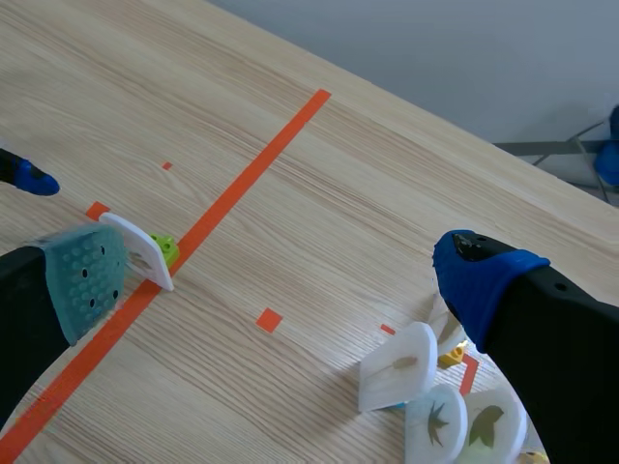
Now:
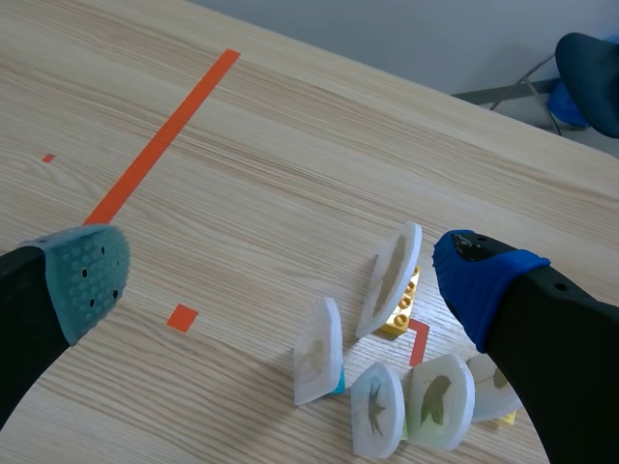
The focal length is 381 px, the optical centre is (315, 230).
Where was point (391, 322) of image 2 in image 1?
[448, 353]
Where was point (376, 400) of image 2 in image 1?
[438, 416]
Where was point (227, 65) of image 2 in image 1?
[320, 103]
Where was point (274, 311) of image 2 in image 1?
[346, 327]
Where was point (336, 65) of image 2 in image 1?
[414, 115]
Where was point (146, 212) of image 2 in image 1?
[245, 224]
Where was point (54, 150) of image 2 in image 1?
[172, 160]
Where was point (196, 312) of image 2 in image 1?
[281, 317]
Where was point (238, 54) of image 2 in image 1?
[329, 95]
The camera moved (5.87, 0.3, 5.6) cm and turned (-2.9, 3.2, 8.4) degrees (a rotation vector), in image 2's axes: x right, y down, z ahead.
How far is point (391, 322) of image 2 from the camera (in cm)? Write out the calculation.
Match in image 1: (448, 353)
Lens distortion: small
Corrected for the turn = (448, 353) rotated by (2.9, -3.2, -8.4) degrees = (438, 312)
Shift in x = 438 − 391 = 47 px
Pixels from centre = 438 − 315 = 123 px
Depth = (focal length × move right − pixels from centre × move ahead) ÷ shift = (381 × 5.87 − 123 × 5.6) ÷ 47 = (2236.47 − 688.8) ÷ 47 = 1547.67 ÷ 47 = 32.9 cm
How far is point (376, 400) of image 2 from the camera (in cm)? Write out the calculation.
Match in image 1: (438, 416)
Lens distortion: small
Corrected for the turn = (438, 416) rotated by (2.9, -3.2, -8.4) degrees = (436, 372)
Shift in x = 436 − 376 = 60 px
Pixels from centre = 436 − 315 = 121 px
Depth = (focal length × move right − pixels from centre × move ahead) ÷ shift = (381 × 5.87 − 121 × 5.6) ÷ 60 = (2236.47 − 677.6) ÷ 60 = 1558.87 ÷ 60 = 26.0 cm
